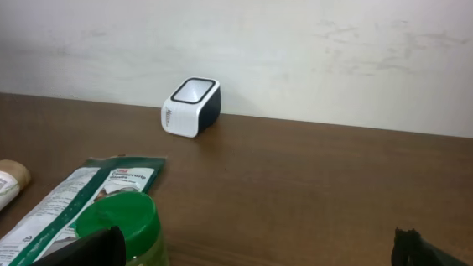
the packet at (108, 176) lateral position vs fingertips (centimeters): left by 21
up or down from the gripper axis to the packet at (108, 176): down
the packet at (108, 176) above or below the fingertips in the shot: above
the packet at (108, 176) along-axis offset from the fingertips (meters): 0.27
